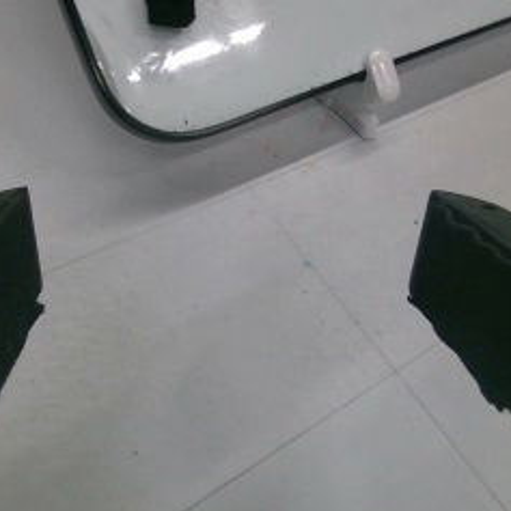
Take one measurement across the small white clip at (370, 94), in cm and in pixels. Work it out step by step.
Physical size ≈ 3.2 cm
Opposite edges: (346, 122), (393, 69)
Apparent size = √((393 - 346)² + (122 - 69)²) = 71 px
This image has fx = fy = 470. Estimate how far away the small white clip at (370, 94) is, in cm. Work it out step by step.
Distance from the camera = focal length × physical size / apparent size = 470 × 3.2 / 71 = 21.2 cm
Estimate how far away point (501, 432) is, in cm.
15.3
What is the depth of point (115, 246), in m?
0.180
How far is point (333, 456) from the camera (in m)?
0.145
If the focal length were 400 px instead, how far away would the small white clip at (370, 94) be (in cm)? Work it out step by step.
Distance from the camera = focal length × physical size / apparent size = 400 × 3.2 / 71 = 18.0 cm
